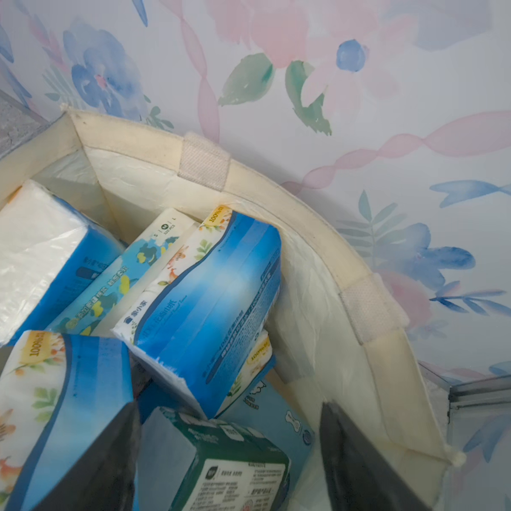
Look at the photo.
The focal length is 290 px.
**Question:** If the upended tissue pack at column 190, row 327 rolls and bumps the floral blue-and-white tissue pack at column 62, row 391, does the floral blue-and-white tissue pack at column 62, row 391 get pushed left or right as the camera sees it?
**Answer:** left

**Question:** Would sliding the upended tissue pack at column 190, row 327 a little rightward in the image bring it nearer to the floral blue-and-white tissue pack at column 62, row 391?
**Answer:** no

